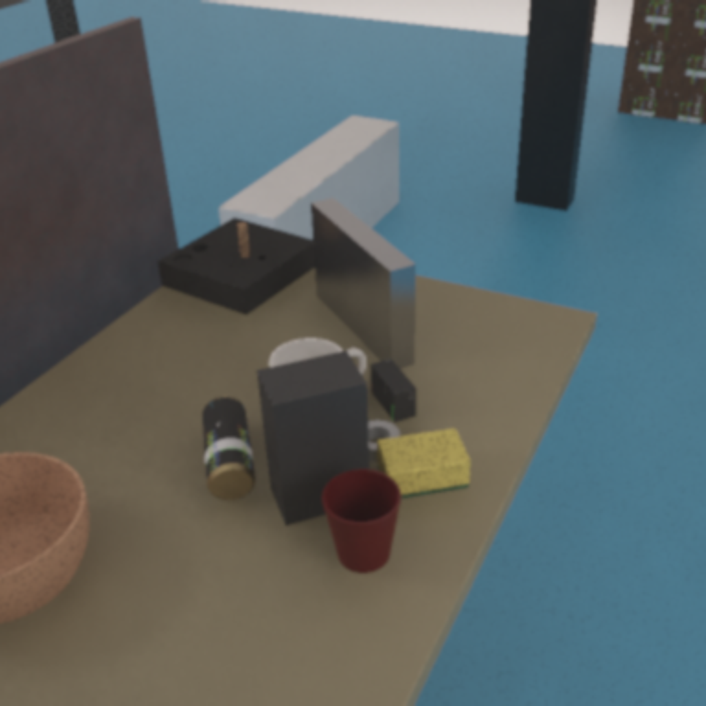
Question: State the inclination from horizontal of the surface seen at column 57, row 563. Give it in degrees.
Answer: 83

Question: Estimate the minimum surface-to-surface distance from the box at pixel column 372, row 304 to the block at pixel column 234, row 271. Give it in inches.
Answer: 2.2

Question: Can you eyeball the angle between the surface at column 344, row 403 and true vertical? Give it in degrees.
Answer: 0

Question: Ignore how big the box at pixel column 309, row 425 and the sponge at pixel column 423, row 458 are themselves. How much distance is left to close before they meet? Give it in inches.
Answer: 0.8

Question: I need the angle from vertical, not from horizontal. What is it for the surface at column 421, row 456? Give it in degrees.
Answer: 90

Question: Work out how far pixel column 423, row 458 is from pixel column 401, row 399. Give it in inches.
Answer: 4.8

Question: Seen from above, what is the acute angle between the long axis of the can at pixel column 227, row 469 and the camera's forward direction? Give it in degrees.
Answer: 9

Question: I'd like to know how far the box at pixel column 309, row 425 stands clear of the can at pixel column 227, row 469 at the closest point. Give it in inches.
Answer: 0.6

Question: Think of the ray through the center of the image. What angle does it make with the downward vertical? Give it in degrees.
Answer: 56

